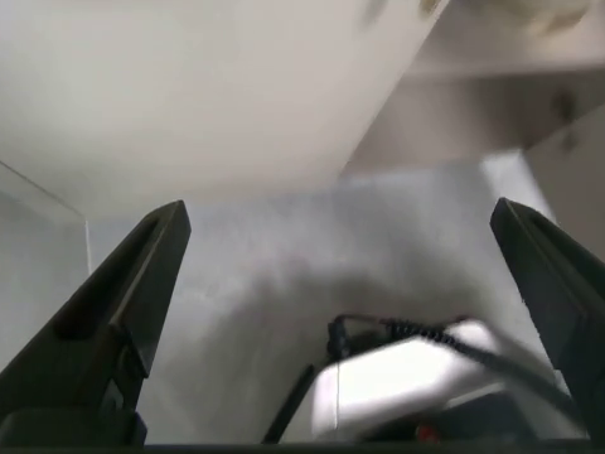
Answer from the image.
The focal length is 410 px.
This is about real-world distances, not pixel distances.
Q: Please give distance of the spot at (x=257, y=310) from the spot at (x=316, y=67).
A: About 497 mm apart.
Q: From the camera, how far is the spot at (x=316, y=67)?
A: Approximately 339 mm.
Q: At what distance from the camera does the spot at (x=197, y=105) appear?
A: About 356 mm.
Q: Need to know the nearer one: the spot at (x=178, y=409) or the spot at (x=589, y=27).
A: I'd say the spot at (x=589, y=27).
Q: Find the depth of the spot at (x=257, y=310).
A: Its depth is about 738 mm.
